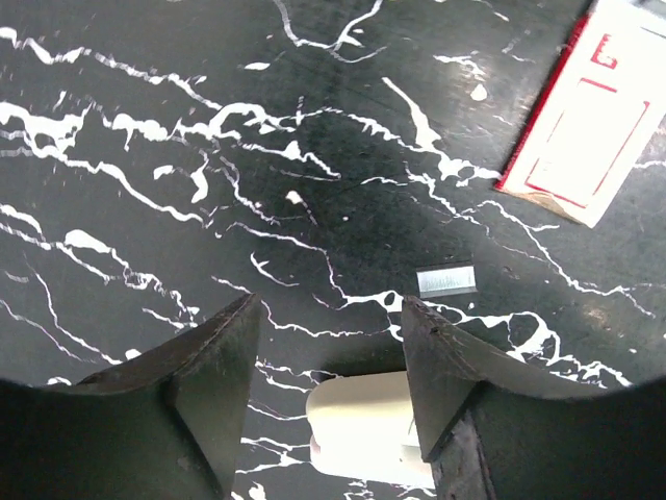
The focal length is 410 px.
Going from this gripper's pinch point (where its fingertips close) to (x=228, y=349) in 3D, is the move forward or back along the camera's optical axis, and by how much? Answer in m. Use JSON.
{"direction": "back", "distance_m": 0.039}

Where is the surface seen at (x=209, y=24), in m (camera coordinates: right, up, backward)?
(-0.055, 0.101, -0.178)

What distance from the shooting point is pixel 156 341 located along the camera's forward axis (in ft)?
0.745

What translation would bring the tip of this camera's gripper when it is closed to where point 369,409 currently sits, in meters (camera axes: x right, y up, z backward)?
(0.018, -0.050, -0.030)

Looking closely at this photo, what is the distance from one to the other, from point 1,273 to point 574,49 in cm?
30.9

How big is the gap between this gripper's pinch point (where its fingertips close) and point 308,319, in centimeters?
5.9

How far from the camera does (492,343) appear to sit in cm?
19.0

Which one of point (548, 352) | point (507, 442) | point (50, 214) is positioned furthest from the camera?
point (50, 214)

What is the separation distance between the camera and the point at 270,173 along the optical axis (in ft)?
0.622

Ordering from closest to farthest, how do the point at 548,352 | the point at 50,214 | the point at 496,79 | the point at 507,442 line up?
1. the point at 507,442
2. the point at 496,79
3. the point at 548,352
4. the point at 50,214

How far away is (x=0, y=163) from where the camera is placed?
21.7 cm

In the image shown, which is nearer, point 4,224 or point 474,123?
point 474,123

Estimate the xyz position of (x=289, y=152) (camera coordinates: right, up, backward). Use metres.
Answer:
(-0.020, 0.046, -0.185)

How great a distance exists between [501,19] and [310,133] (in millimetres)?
88

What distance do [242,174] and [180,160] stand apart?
0.033 metres

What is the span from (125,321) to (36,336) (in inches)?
2.58

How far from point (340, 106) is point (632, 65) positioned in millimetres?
108

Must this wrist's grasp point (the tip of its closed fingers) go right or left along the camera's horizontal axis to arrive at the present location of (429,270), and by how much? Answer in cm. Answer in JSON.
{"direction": "right", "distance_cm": 4.5}

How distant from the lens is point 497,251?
17.9cm

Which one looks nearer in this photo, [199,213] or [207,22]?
[207,22]

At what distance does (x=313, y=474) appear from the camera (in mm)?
230

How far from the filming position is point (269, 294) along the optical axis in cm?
20.6

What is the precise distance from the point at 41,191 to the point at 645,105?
280 millimetres

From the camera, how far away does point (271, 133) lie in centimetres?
18.5

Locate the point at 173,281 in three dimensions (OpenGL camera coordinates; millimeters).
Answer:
(-86, -15, -215)

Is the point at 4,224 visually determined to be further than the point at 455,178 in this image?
Yes

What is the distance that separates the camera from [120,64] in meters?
0.190
